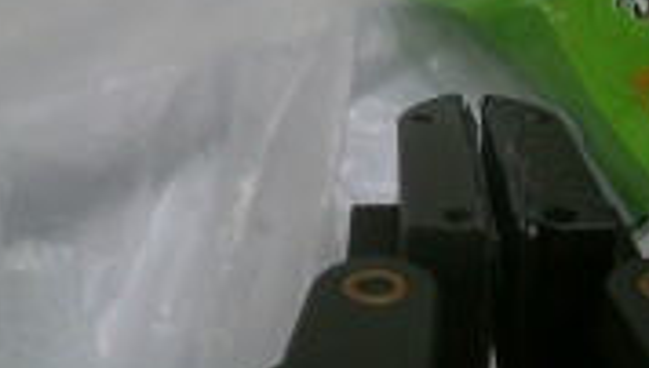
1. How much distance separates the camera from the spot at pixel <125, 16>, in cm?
13.1
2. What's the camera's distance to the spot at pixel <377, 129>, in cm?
12.0
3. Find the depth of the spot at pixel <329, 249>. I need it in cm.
10.6
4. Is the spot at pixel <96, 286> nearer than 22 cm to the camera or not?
Yes.
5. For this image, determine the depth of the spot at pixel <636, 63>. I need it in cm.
12.1
